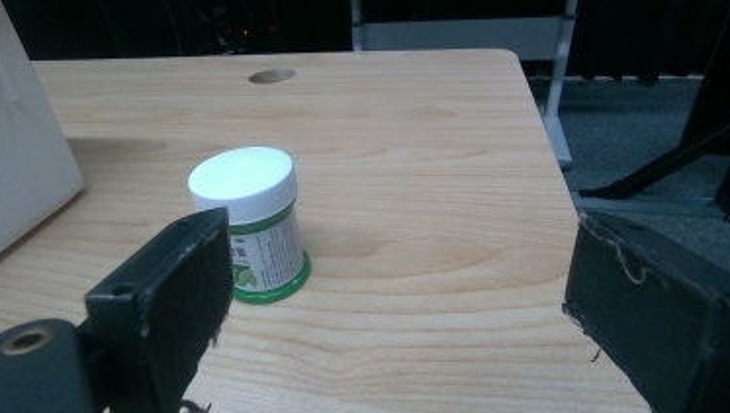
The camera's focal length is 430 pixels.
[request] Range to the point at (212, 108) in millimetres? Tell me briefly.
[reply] The point at (212, 108) sits 378 millimeters from the camera.
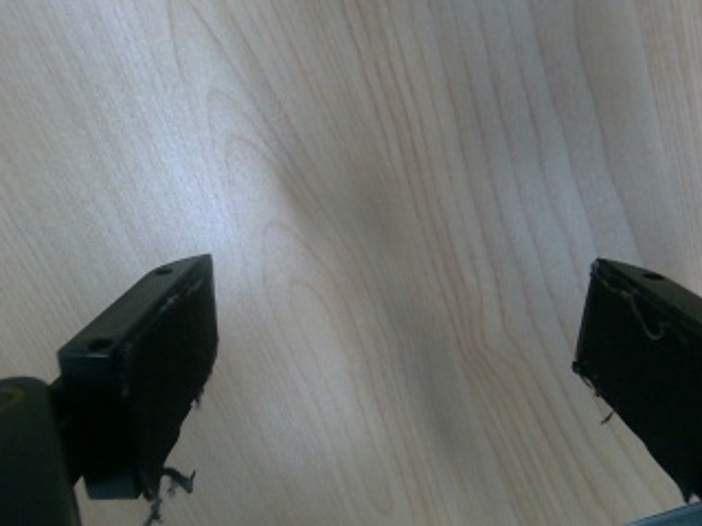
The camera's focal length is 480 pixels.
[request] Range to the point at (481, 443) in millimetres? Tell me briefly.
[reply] The point at (481, 443) sits 185 millimeters from the camera.
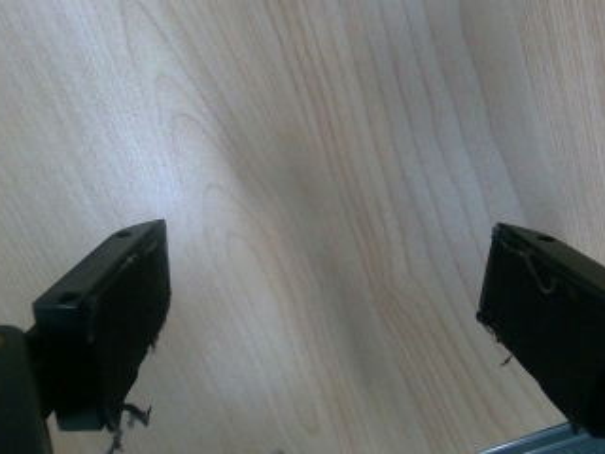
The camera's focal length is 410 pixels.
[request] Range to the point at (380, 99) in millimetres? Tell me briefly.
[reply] The point at (380, 99) sits 158 millimeters from the camera.
